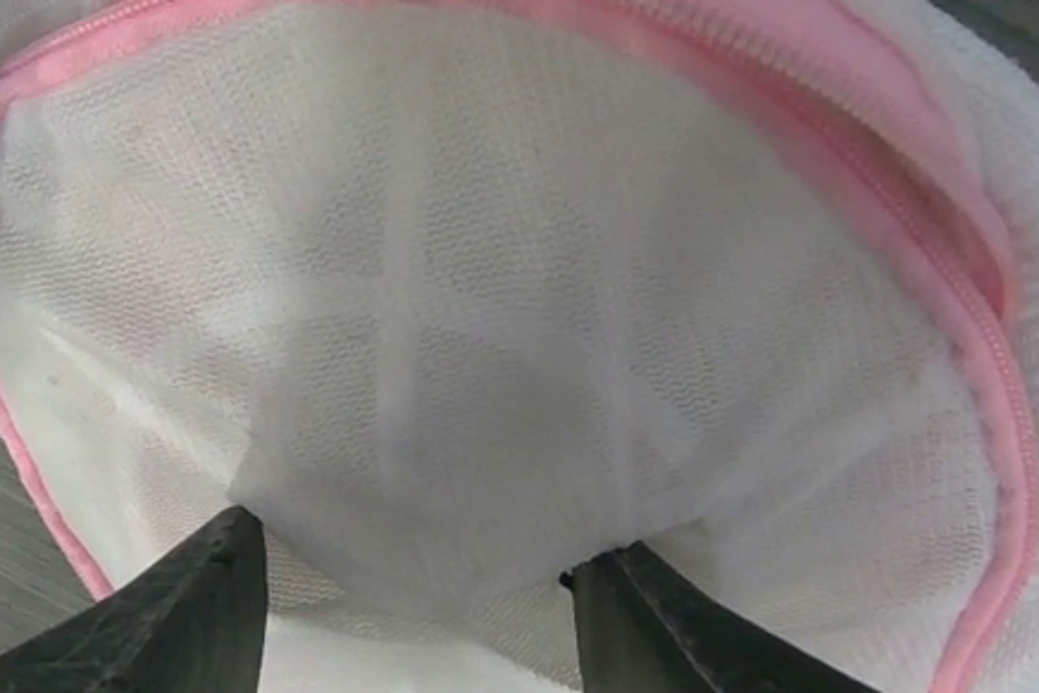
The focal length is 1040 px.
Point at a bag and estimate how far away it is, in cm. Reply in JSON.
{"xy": [523, 234], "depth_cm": 11.0}
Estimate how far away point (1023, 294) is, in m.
0.12
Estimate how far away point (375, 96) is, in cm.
10.6
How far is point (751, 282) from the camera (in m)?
0.11
